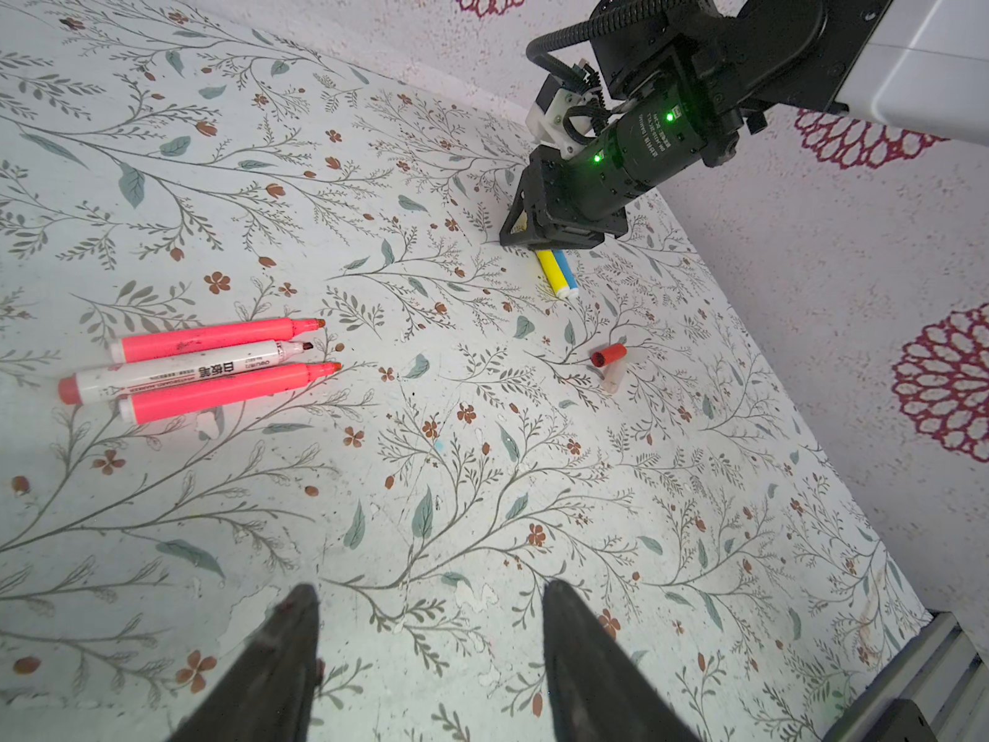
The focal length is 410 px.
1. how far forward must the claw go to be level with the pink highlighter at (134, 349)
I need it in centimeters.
Roughly 15.0 cm.
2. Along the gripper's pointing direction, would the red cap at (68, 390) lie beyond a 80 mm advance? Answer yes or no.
yes
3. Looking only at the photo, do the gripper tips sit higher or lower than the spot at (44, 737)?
Higher.
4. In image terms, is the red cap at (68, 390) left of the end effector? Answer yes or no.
yes
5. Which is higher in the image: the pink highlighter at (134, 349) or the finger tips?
The pink highlighter at (134, 349).
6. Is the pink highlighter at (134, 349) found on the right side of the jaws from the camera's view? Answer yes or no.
no
